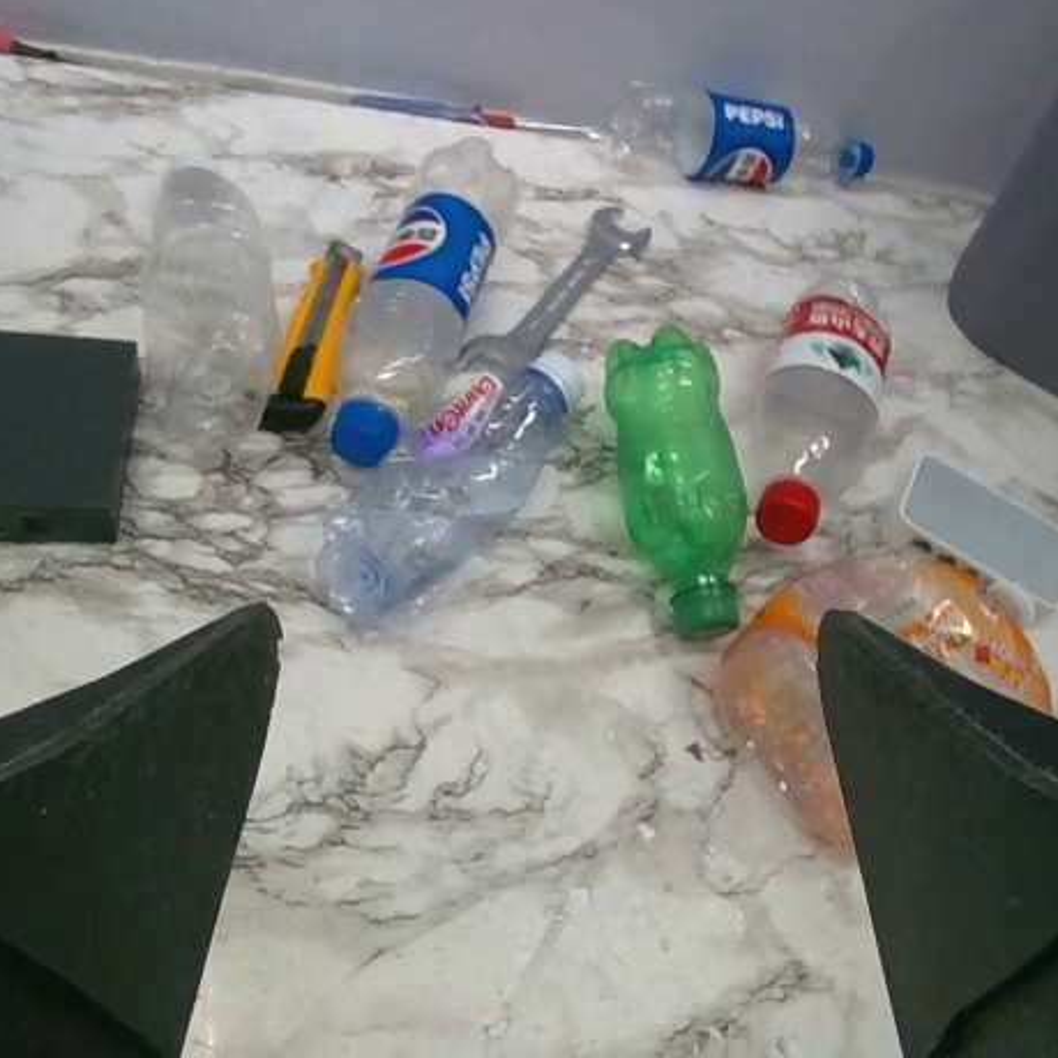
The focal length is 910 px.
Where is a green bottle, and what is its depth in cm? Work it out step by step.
Pixel: (681, 480)
Edges: (655, 334), (708, 636)
Apparent span = sqrt((708 - 655)**2 + (636 - 334)**2) = 307 px
Physical span ~ 15.9 cm
Distance = focal length * physical span / apparent span = 910 * 15.9 / 307 = 47.1 cm
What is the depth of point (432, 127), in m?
0.651
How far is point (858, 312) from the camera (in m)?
0.558
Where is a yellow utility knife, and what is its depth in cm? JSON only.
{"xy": [307, 360], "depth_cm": 46.0}
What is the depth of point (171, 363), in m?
0.404
